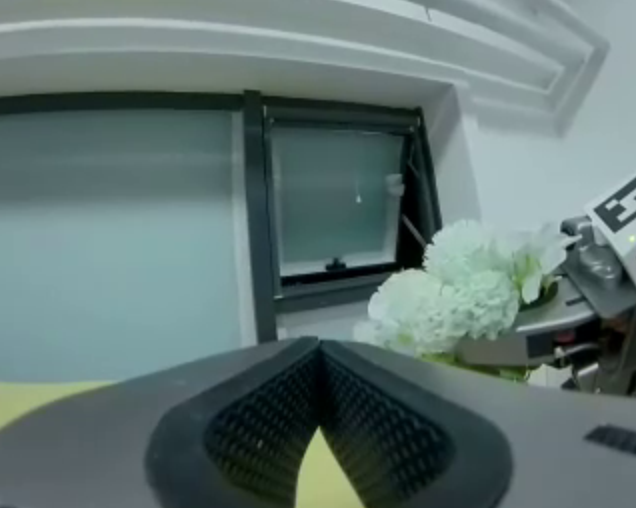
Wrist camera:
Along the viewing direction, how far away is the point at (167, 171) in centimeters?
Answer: 114.6
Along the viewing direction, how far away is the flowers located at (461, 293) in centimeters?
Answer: 17.4
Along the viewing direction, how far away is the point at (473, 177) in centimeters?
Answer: 123.0
